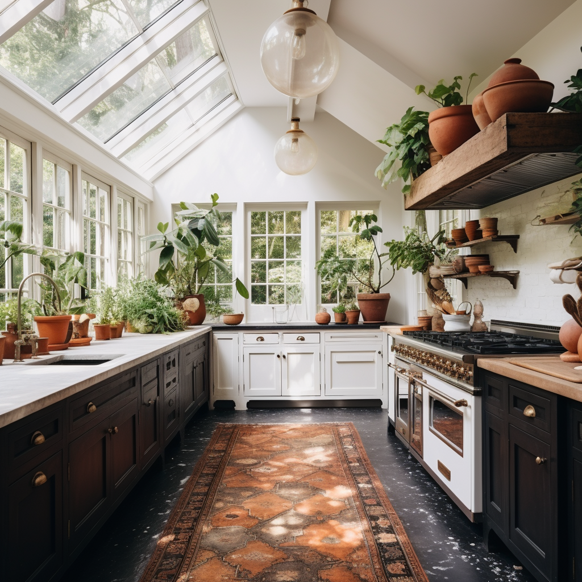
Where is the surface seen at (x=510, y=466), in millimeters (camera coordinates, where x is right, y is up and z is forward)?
(916, -735, 1999)

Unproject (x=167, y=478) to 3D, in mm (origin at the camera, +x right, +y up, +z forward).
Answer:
(-808, -1228, 3127)

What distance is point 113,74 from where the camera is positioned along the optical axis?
3551mm

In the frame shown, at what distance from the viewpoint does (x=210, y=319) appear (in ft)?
18.2

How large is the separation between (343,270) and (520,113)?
3296 mm

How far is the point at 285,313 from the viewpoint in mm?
5598

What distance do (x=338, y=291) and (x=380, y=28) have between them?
287 cm

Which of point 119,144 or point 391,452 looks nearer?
point 391,452

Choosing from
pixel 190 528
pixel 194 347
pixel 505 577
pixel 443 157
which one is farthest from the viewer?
pixel 194 347

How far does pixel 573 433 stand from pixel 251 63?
13.3 feet

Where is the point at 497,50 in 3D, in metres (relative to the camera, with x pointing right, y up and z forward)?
(1.33, 1.55, 3.08)

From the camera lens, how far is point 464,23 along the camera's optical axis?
118 inches

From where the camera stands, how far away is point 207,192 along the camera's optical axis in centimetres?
558

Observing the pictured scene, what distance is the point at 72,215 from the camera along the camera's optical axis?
3.73m

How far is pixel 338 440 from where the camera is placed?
3.90 metres

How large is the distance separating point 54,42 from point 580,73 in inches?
113

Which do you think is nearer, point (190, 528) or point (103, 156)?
point (190, 528)

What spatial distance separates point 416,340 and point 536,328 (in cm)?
73

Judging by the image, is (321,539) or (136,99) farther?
(136,99)

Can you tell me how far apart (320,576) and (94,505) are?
102 cm

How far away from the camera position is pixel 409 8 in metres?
3.13

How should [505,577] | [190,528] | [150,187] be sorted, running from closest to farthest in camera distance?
[505,577], [190,528], [150,187]

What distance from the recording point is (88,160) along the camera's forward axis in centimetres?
379
